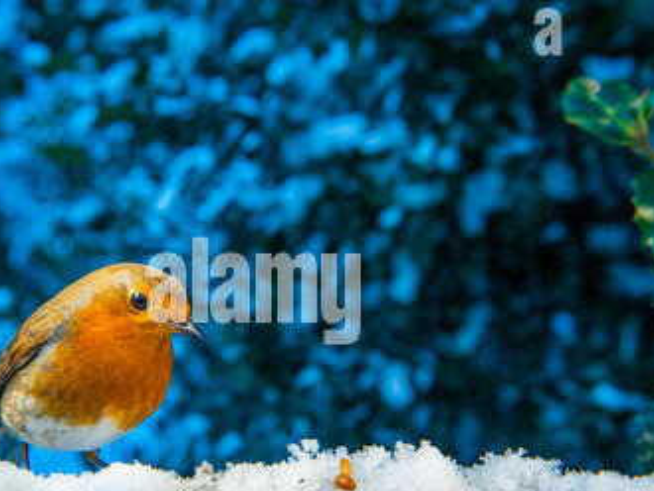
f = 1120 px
* **object width the green leaf located at <611, 111>:** 1.3in
* **line length the robin located at <88, 365> to the green leaf located at <611, 111>:** 12.7in
* **the green leaf located at <611, 111>/the robin closer to camera:** The robin
